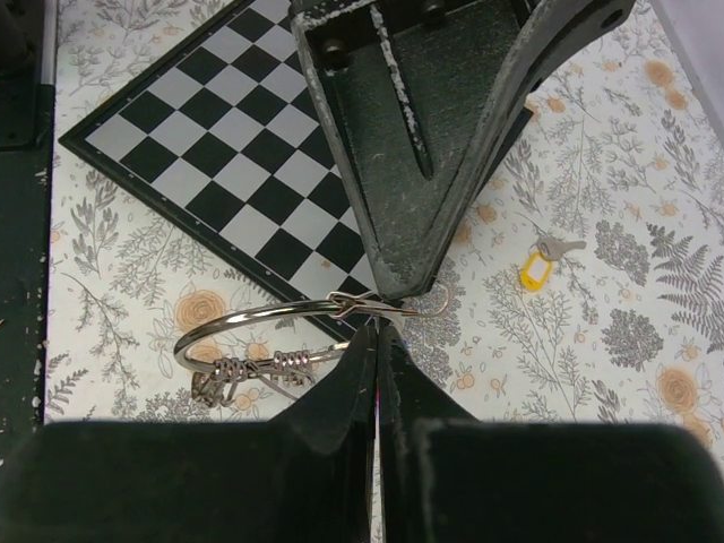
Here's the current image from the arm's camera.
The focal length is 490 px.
The distance between the lens and the yellow-headed key at pixel 543,270 is 459 mm.
Between point 404,34 and point 267,54, the greater distance from the camera belongs to point 267,54.
Point 596,217 is at a depth of 492 mm.
